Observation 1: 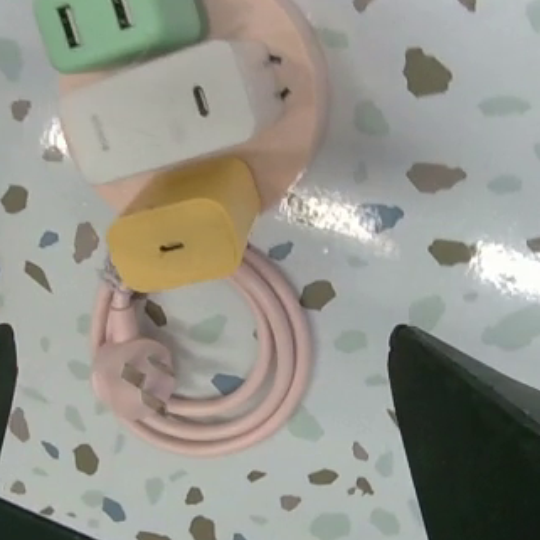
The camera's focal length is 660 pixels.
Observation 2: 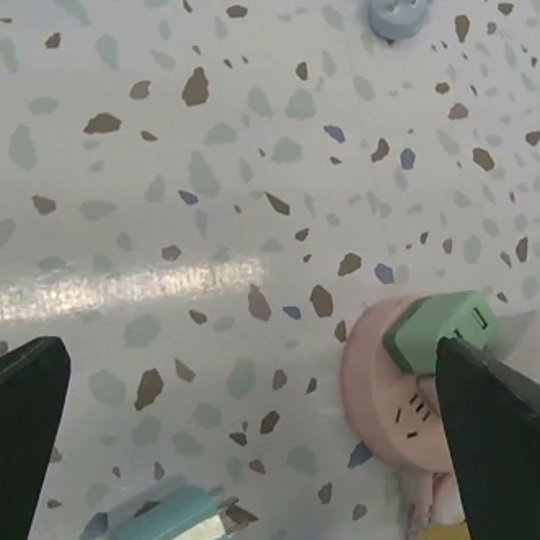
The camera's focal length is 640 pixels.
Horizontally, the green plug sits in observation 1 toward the left.
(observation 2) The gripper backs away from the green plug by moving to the left.
